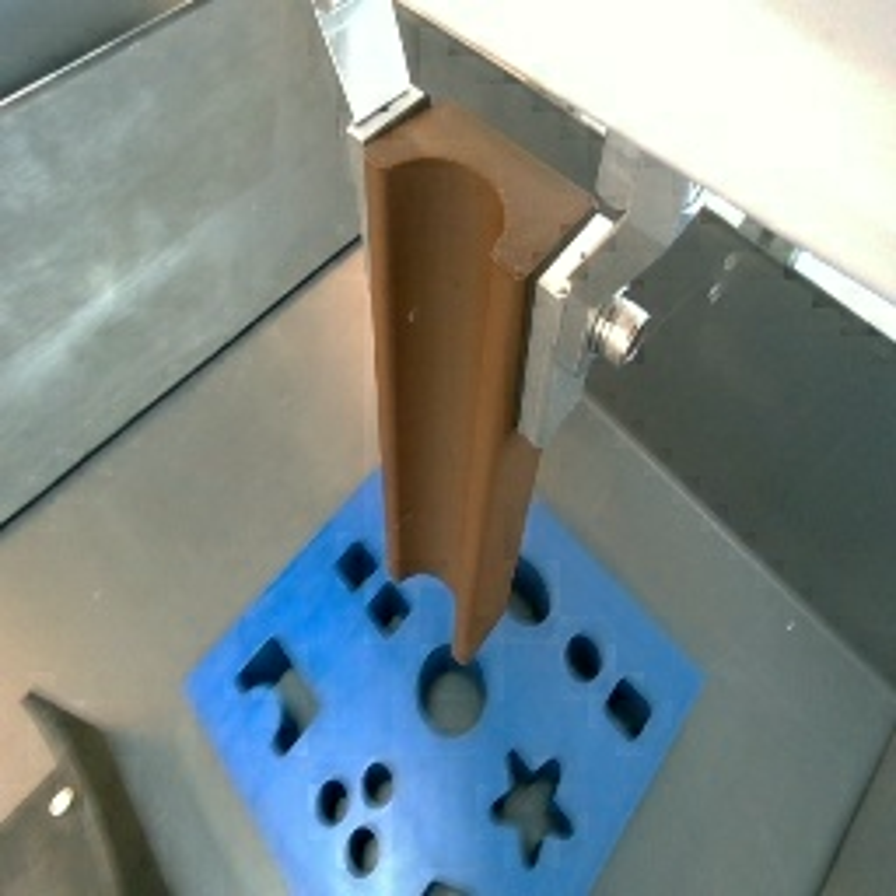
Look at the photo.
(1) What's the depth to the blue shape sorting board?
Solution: 33.1 cm
